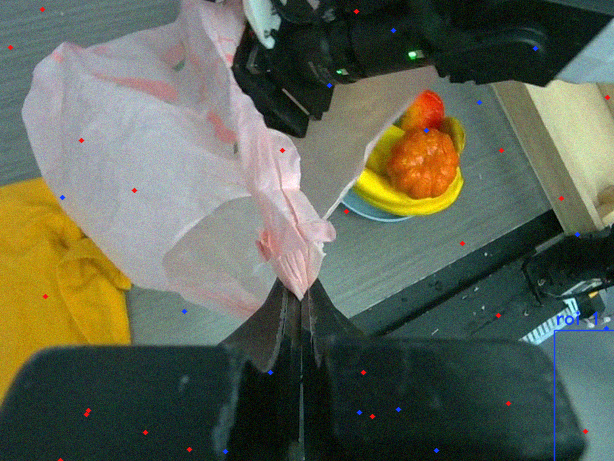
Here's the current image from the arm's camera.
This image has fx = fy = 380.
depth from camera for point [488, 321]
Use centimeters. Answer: approx. 54.5cm
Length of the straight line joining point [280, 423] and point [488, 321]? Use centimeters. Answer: approx. 56.2cm
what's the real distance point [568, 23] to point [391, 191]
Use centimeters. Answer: approx. 26.9cm
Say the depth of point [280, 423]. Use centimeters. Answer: approx. 6.0cm
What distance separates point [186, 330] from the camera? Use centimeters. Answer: approx. 43.0cm
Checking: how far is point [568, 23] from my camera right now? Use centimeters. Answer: approx. 18.6cm
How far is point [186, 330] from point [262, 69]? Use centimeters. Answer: approx. 29.8cm
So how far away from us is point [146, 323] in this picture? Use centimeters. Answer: approx. 41.9cm
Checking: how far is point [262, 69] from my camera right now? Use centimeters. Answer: approx. 27.7cm
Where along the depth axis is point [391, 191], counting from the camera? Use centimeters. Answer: approx. 44.7cm
